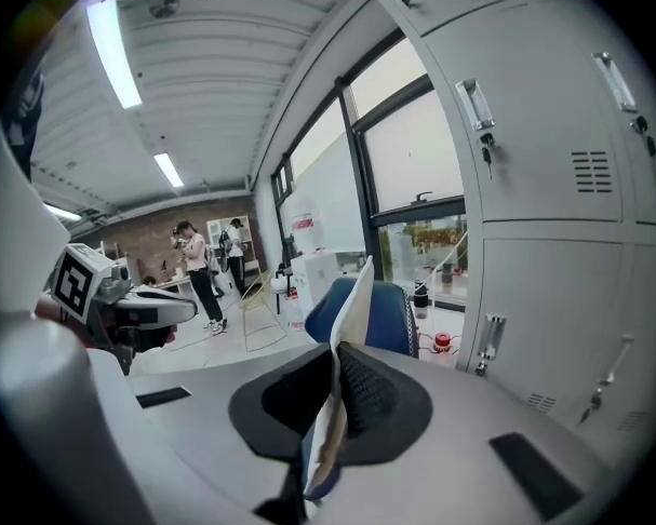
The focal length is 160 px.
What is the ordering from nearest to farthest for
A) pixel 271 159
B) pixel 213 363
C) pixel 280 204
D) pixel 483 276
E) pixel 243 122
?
pixel 483 276
pixel 213 363
pixel 243 122
pixel 271 159
pixel 280 204

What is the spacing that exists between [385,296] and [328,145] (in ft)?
6.487

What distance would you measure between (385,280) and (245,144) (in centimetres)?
325.6

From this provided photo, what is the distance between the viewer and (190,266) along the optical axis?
1904mm

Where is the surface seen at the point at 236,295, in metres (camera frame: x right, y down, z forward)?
(-2.118, 0.758, 3.476)

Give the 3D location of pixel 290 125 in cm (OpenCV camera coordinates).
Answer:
(-56.0, -195.4, 191.2)

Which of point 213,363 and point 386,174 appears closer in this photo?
point 386,174

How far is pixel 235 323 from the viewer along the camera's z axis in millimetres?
2271

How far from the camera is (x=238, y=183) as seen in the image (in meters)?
3.744

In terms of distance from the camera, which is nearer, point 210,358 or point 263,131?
point 210,358

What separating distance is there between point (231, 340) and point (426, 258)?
2308 millimetres

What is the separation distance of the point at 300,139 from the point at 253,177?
194.1 cm

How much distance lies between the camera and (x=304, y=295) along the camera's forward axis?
134.4 cm

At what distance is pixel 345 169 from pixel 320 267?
1.093 m

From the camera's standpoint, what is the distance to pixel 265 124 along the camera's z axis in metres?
2.061

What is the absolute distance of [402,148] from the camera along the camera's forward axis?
985mm

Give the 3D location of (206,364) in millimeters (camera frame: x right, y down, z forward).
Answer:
(-1275, 1065, 1334)

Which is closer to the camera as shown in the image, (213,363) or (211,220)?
(213,363)

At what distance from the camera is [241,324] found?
87.01 inches

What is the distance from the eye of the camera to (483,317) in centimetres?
24.7

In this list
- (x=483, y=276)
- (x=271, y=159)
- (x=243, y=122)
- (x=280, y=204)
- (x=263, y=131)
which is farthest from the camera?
(x=280, y=204)

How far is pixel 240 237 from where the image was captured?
11.339 feet

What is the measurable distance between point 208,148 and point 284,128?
4.968 feet
